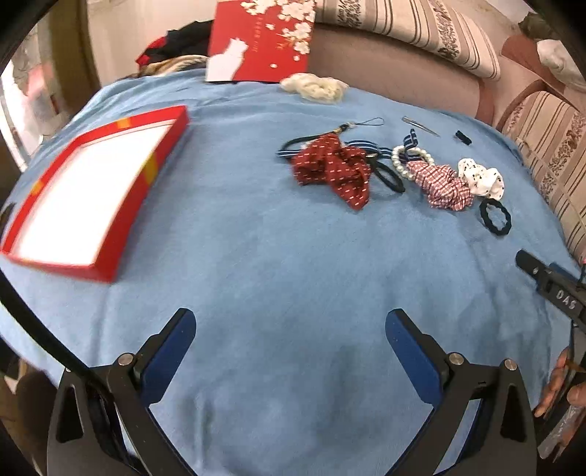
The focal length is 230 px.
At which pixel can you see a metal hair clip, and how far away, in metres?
[419, 125], 0.346 metres

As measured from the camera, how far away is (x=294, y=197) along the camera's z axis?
204 mm

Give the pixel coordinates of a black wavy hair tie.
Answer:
(495,217)

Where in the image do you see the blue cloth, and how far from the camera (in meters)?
(275, 256), 0.166 meters

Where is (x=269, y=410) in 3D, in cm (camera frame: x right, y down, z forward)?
(-1.3, 9.7, 10.6)

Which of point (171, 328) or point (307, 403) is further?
point (307, 403)

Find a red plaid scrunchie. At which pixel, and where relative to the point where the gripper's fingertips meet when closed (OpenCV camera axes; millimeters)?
(445,185), offset (165, -98, 64)

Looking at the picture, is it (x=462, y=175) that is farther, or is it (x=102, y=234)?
(x=462, y=175)

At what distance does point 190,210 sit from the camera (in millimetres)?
187

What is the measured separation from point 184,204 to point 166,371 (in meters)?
0.157

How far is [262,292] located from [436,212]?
0.202 metres

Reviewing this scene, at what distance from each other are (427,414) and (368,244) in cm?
14.5

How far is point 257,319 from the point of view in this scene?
13.8cm

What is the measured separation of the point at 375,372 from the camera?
0.121 meters

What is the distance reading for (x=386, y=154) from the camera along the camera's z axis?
26.2 cm

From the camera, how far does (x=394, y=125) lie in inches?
12.70

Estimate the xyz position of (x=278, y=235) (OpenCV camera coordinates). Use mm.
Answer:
(-10, -7, 178)

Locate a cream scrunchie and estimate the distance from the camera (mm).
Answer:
(315, 86), 340 mm

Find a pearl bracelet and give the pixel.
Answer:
[399,165]

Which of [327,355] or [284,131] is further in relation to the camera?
[284,131]

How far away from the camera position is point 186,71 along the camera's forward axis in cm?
43.5

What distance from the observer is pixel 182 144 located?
9.78 inches

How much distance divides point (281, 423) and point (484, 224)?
308mm
